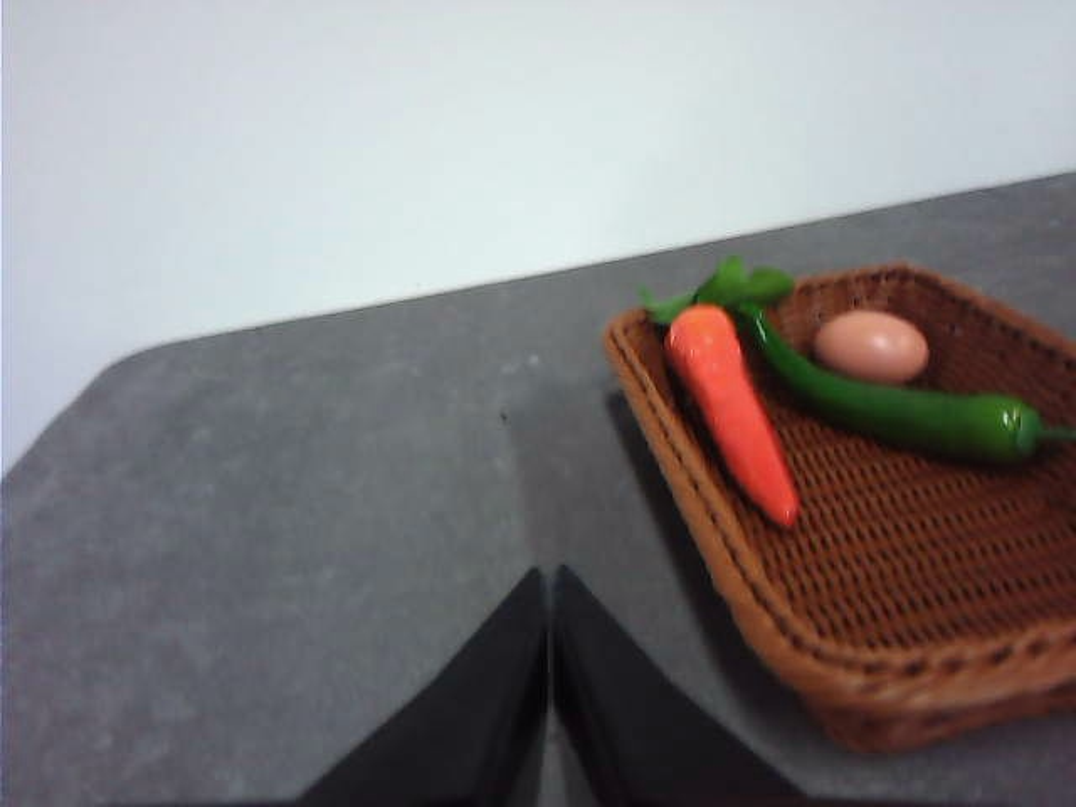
How wide does the carrot measure?
~27 millimetres
Report the depth value at the carrot.
~401 millimetres
Please give distance of the basket at (913, 604) from the green pepper at (987, 427).
~94 millimetres
I'm trying to figure out if the green pepper at (987, 427) or the tan egg is closer to the camera. Which?
the green pepper
